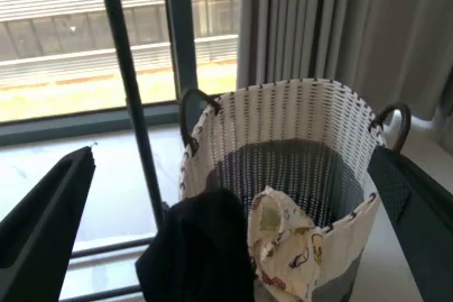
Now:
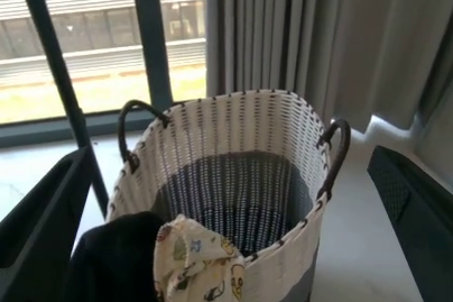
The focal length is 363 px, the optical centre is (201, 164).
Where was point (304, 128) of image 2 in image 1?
[348, 115]
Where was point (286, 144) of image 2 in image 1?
[327, 131]
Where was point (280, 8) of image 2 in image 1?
[313, 3]
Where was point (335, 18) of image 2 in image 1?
[364, 13]
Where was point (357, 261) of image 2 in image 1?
[390, 244]
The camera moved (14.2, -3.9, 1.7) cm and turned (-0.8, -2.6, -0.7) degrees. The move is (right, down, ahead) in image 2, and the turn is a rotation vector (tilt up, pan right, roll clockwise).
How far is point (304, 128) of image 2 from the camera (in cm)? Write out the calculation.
Match in image 1: (348, 115)
Lens distortion: small
With the camera's turn undone = (348, 115) rotated by (0.8, 2.6, 0.7) degrees = (368, 111)
Shift in x = 368 - 304 = 64 px
Pixels from centre = 368 - 201 = 167 px
Depth = (focal length * move right - pixels from centre * move ahead) / shift = (363 * 14.2 - 167 * 1.7) / 64 = (5154.6 - 283.9) / 64 = 4870.7 / 64 = 76.1 cm
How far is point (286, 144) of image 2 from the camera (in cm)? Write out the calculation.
Match in image 1: (327, 131)
Lens distortion: small
With the camera's turn undone = (327, 131) rotated by (0.8, 2.6, 0.7) degrees = (346, 127)
Shift in x = 346 - 286 = 60 px
Pixels from centre = 346 - 201 = 145 px
Depth = (focal length * move right - pixels from centre * move ahead) / shift = (363 * 14.2 - 145 * 1.7) / 60 = (5154.6 - 246.5) / 60 = 4908.1 / 60 = 81.8 cm
